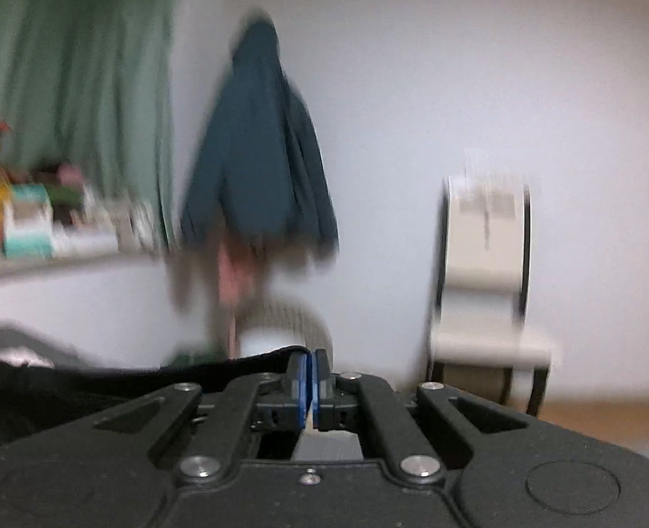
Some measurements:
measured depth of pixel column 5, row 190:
0.875m.
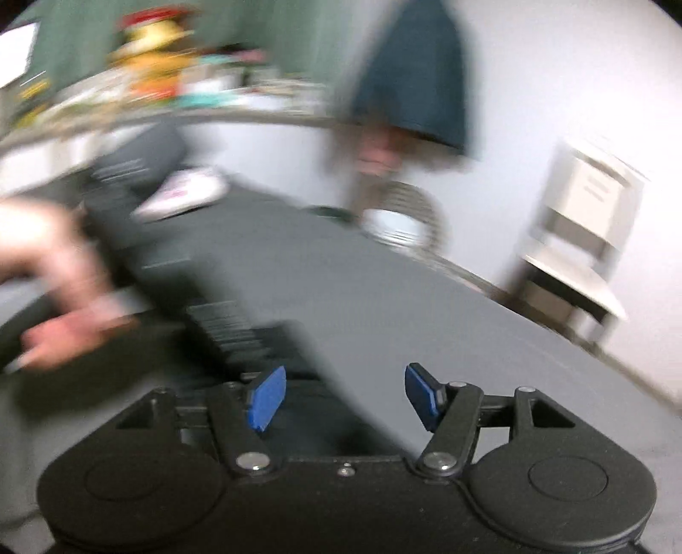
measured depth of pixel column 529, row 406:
0.076m.
